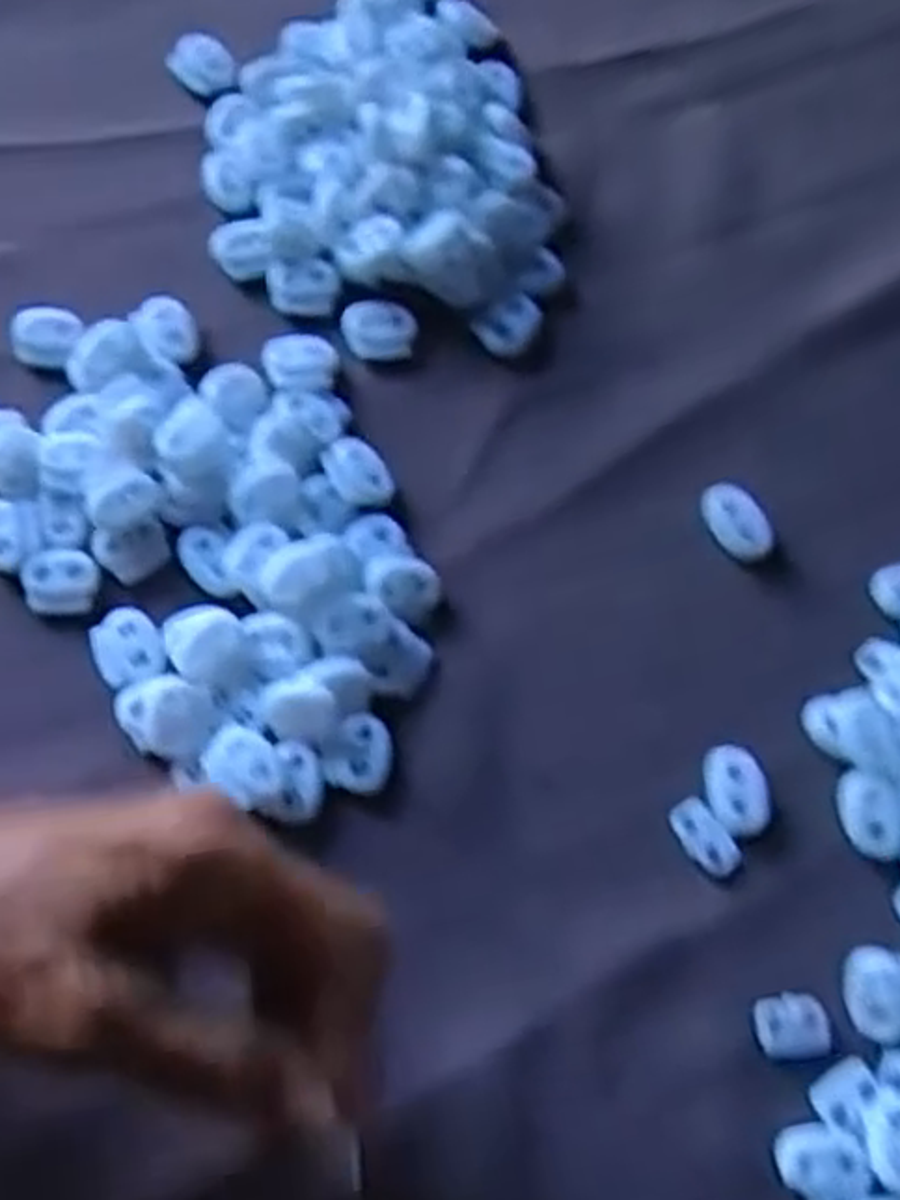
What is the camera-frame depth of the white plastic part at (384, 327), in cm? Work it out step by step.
Edge pixels: (339, 330), (419, 330)
Real size across the view ≈ 2.5 cm
Size in pixels = 419 - 339 = 80 px
Focal length ≈ 1250 px
Distance from the camera = focal length · real size / size in pixels = 1250 · 2.5 / 80 = 39.1 cm
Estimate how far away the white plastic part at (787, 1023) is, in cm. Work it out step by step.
Edge pixels: (753, 1028), (832, 1028)
Real size across the view ≈ 2.1 cm
Size in pixels = 832 - 753 = 79 px
Distance from the camera = focal length · real size / size in pixels = 1250 · 2.1 / 79 = 33.2 cm
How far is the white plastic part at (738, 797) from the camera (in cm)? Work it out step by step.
Edge pixels: (738, 746), (738, 838)
Real size across the view ≈ 2.6 cm
Size in pixels = 838 - 746 = 92 px
Distance from the camera = focal length · real size / size in pixels = 1250 · 2.6 / 92 = 35.3 cm
